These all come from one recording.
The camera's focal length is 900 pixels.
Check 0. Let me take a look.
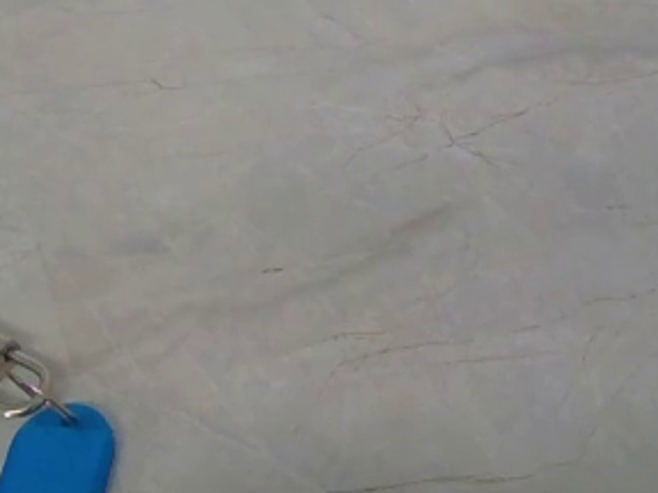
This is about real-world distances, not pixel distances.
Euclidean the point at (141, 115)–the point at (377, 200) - 7 centimetres
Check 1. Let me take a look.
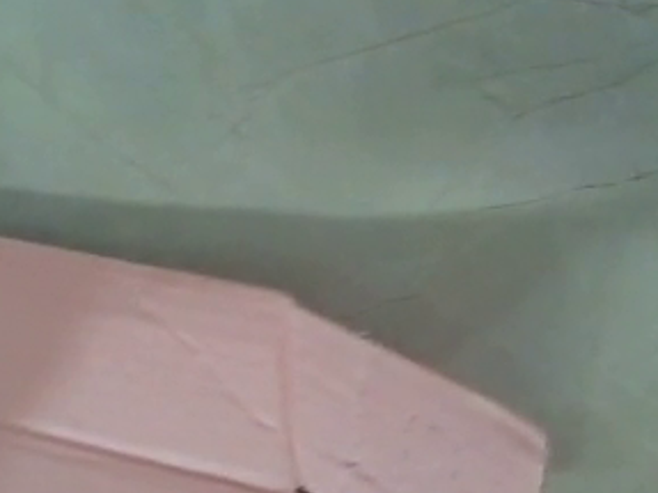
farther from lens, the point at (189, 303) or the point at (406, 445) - the point at (189, 303)
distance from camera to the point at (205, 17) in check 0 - 28 centimetres
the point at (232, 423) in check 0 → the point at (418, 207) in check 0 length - 7 centimetres
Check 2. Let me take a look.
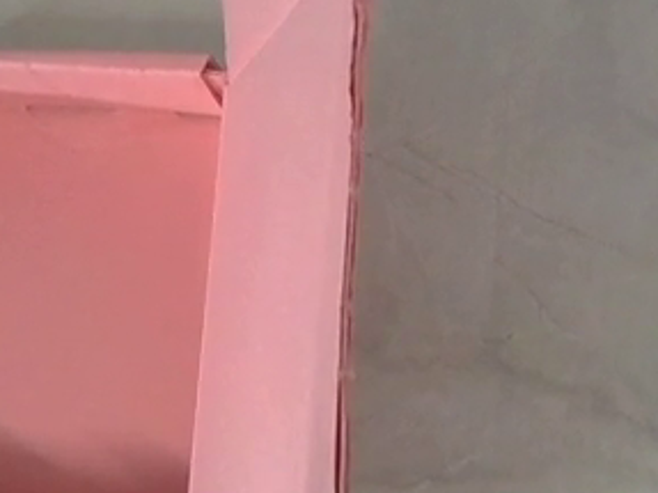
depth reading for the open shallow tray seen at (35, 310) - 26 centimetres
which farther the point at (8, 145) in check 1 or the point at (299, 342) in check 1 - the point at (8, 145) in check 1
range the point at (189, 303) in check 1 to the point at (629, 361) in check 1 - 7 centimetres
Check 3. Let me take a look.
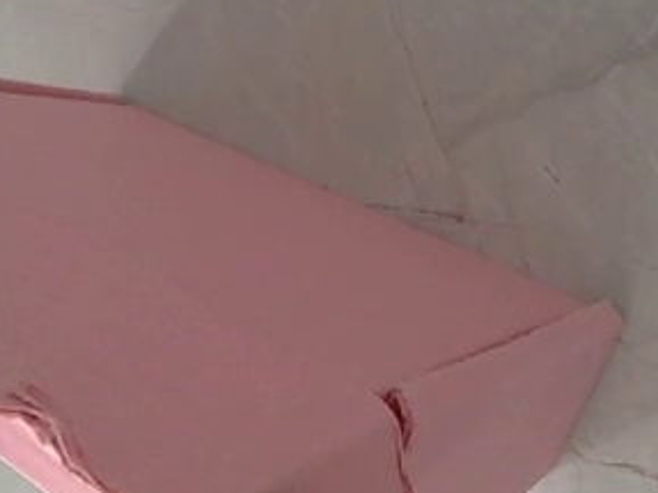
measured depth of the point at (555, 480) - 20 centimetres
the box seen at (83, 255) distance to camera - 13 centimetres
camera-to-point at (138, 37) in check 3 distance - 26 centimetres
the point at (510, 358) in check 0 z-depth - 19 centimetres
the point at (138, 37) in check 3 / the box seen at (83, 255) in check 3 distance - 15 centimetres
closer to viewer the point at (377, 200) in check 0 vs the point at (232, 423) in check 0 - the point at (232, 423) in check 0
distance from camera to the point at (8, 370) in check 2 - 26 centimetres
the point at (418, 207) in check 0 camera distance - 22 centimetres
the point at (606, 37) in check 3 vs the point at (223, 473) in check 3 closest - the point at (223, 473) in check 3
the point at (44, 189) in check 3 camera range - 15 centimetres
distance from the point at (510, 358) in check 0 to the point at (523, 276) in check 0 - 2 centimetres
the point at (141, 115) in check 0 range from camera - 25 centimetres
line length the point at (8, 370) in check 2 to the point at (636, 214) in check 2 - 18 centimetres
